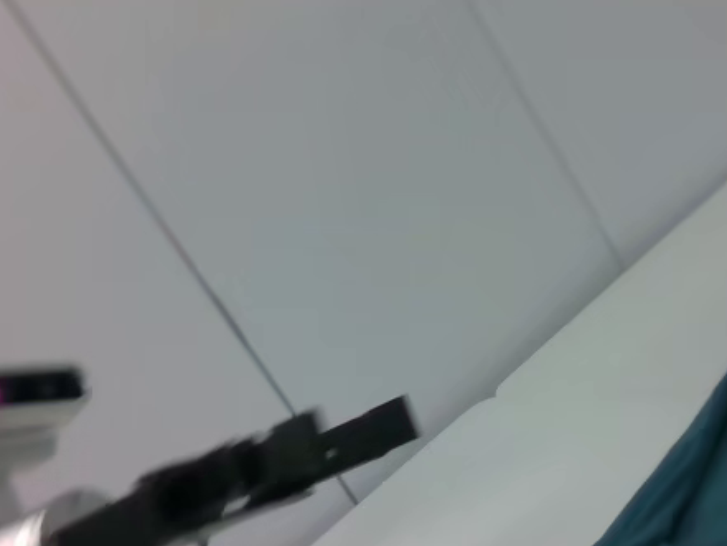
Depth to the spot at <297, 83>, please. Roughly 92.3 centimeters.
Tell me the distance from the viewpoint to the spot at <297, 261>. Roughly 91.6 centimeters.
Estimate depth: the spot at <42, 198>. Roughly 83.4 centimeters.
